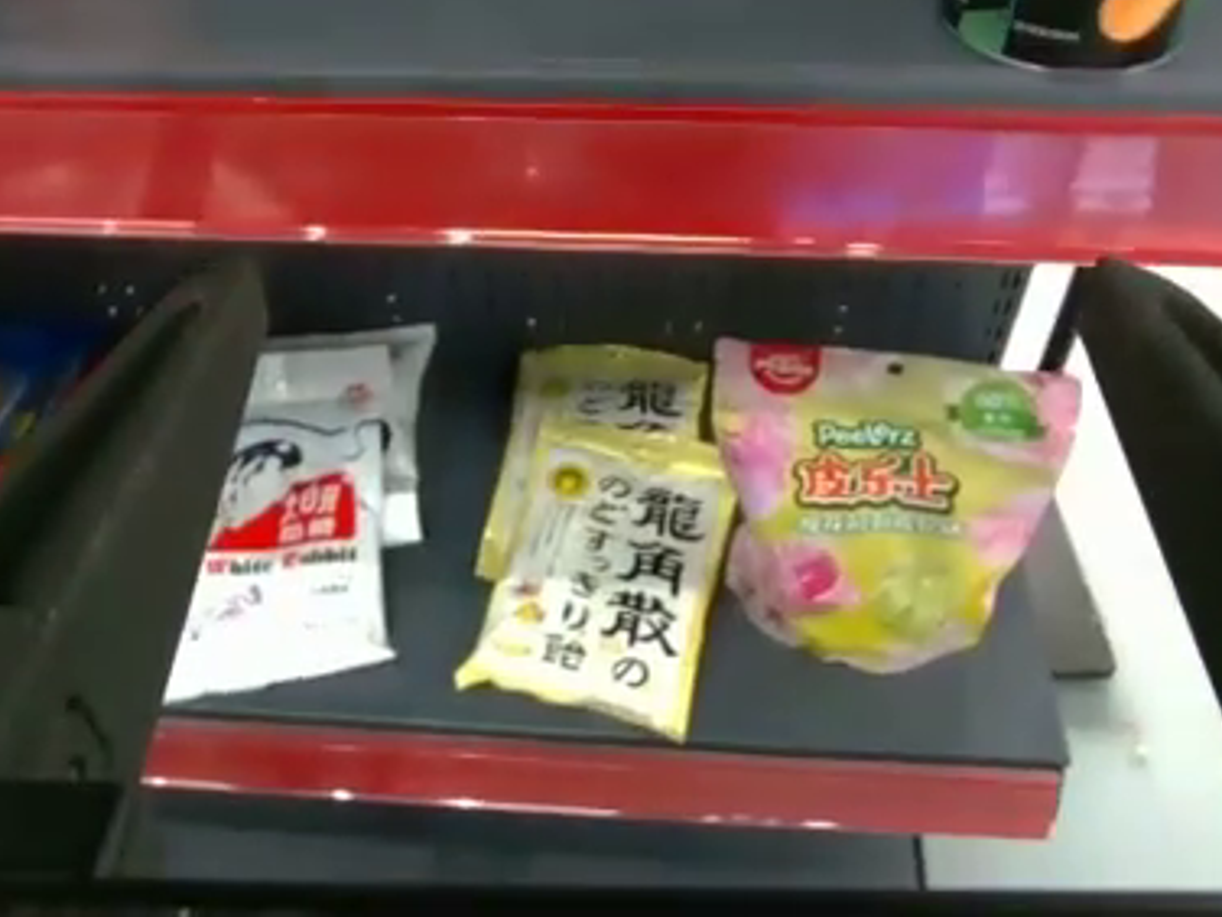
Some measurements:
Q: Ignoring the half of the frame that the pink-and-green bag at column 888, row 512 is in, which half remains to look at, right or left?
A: Left.
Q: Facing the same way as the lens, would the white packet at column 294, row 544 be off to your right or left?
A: Left.
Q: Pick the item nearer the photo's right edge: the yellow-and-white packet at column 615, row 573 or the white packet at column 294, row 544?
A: The yellow-and-white packet.
